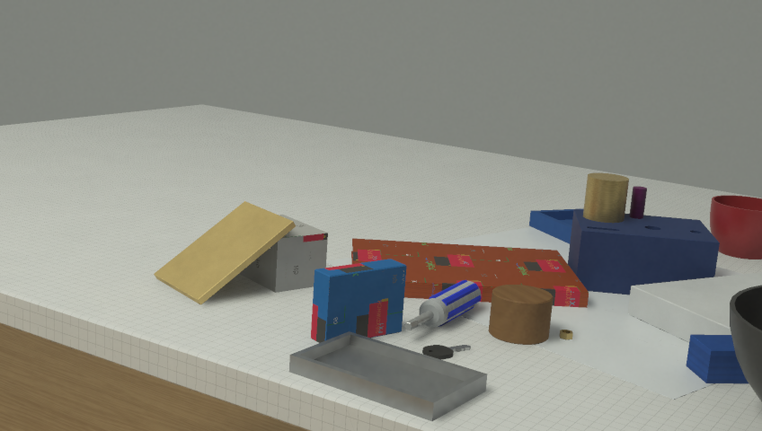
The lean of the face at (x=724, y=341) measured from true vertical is 90 degrees.
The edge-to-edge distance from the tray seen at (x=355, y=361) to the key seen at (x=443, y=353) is 2.6 cm.
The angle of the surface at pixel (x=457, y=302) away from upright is 23 degrees.
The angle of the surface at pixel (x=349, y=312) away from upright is 0 degrees.
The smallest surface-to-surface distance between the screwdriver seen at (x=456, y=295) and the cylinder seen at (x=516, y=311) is 2.5 cm.
